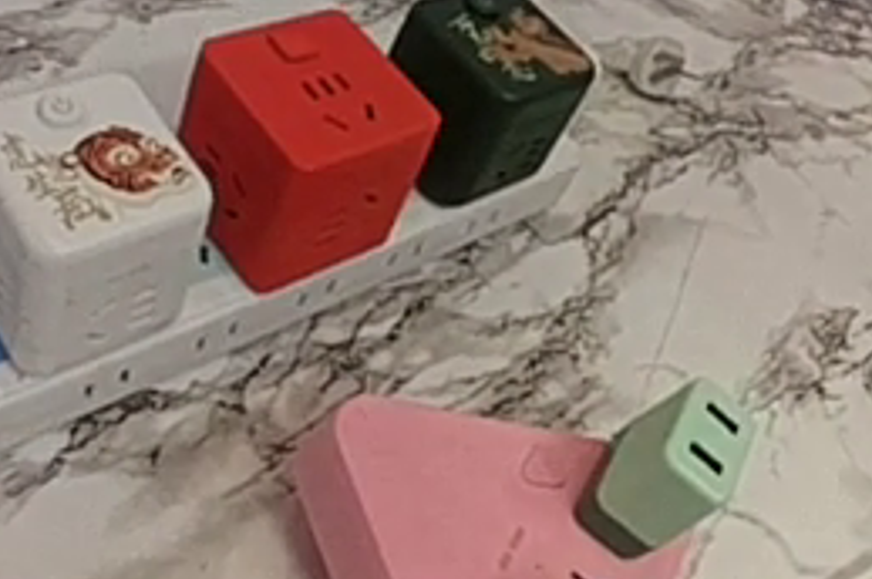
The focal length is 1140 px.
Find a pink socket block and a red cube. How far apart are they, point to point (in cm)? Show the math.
Pink socket block: at (452, 540), depth ≈ 30.0 cm
Red cube: at (308, 136), depth ≈ 32.0 cm
Gap in the image plane ≈ 12.0 cm
Depth gap = 32.0 - 30.0 = 2.0 cm
Straight-line distance = √(gap in the image plane² + depth gap²) = √(12.0² + 2.0²) = 12.2 cm
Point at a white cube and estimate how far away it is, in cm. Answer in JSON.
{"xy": [79, 186], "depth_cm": 26.8}
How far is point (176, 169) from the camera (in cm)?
28.8
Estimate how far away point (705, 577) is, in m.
0.381
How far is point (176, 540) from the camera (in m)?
0.303
